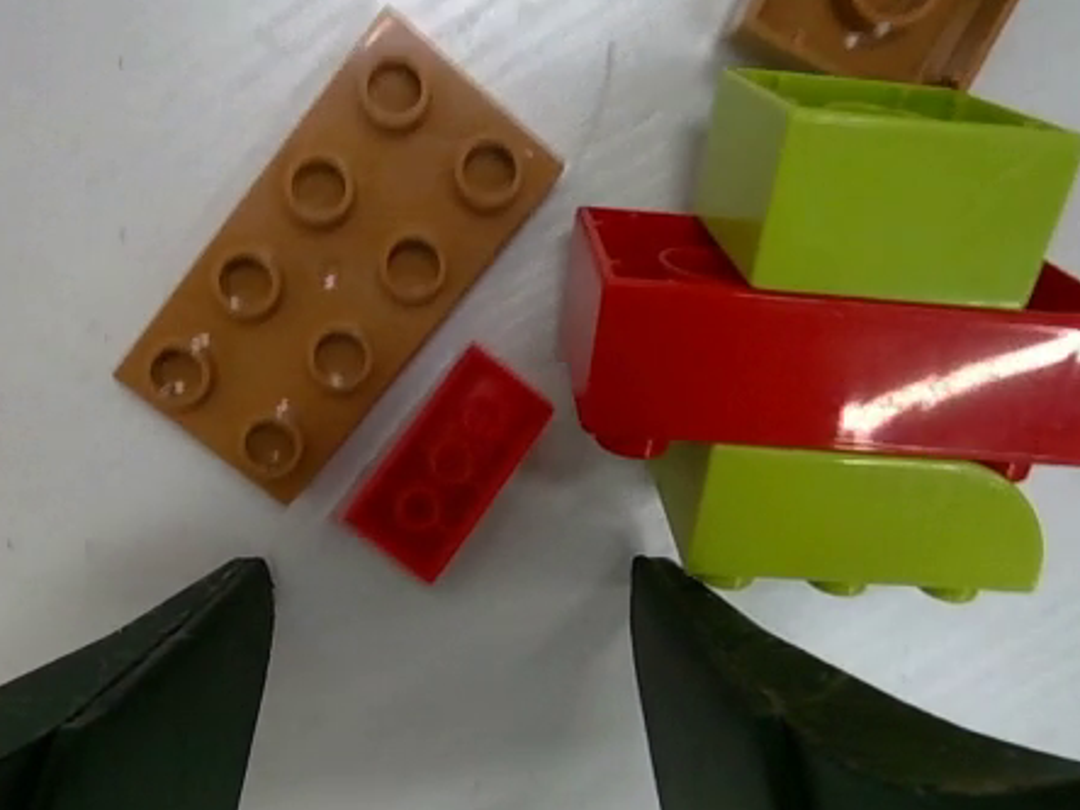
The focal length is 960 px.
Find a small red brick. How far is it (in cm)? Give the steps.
Pixel: (446, 460)
Endpoints: (385, 550), (516, 375)
Apparent size = √((516 − 385)² + (550 − 375)²) = 219 px
True size ≈ 3.1 cm
Depth = focal length × true size / apparent size = 960 × 3.1 / 219 = 13.6 cm
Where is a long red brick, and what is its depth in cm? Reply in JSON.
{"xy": [852, 351], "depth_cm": 10.7}
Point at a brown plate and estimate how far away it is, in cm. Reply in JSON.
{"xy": [341, 254], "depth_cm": 13.1}
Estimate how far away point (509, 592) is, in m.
0.154
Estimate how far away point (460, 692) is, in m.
0.158
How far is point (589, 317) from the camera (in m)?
0.112
